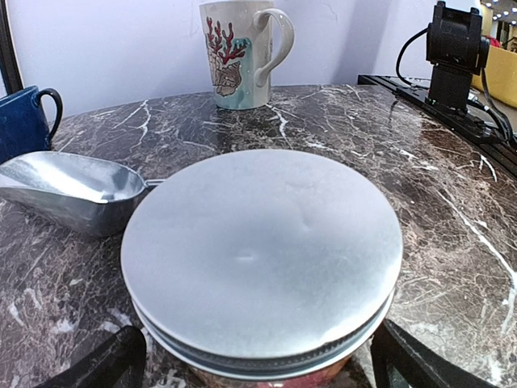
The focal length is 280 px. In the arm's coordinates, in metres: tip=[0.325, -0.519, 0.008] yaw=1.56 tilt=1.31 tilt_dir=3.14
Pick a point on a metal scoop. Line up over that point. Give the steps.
Metal scoop: at (77, 197)
Going straight down, the gripper lands at: (259, 341)
Gap right in the image: about -0.095 m
Gap up in the image: about 0.060 m
Image right, in the arm's axes = (cos(yaw), sin(yaw)) = (cos(1.56), sin(1.56)) = (0.011, 1.000)
Image up, in the arm's axes = (-sin(yaw), cos(yaw)) = (-1.000, 0.011)
Move = gap right * image right + gap up * image up = -0.095 * (0.011, 1.000) + 0.060 * (-1.000, 0.011) = (-0.061, -0.094) m
Goal = tip + move = (0.325, -0.519) + (-0.061, -0.094) = (0.264, -0.613) m
Distance to move = sqrt((-0.061)^2 + (-0.094)^2) = 0.112 m
Already lined up (within 0.02 m)? 0.112 >= 0.02, so no
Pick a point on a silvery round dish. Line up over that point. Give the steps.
Silvery round dish: at (262, 254)
Going straight down, the gripper lands at: (259, 341)
Gap right in the image: about 0.002 m
Gap up in the image: about 0.005 m
Image right, in the arm's axes = (cos(yaw), sin(yaw)) = (cos(1.56), sin(1.56)) = (0.011, 1.000)
Image up, in the arm's axes = (-sin(yaw), cos(yaw)) = (-1.000, 0.011)
Move = gap right * image right + gap up * image up = 0.002 * (0.011, 1.000) + 0.005 * (-1.000, 0.011) = (-0.005, 0.002) m
Goal = tip + move = (0.325, -0.519) + (-0.005, 0.002) = (0.320, -0.517) m
Distance to move = sqrt((-0.005)^2 + 0.002^2) = 0.005 m
Already lined up (within 0.02 m)? 0.005 < 0.02, so yes
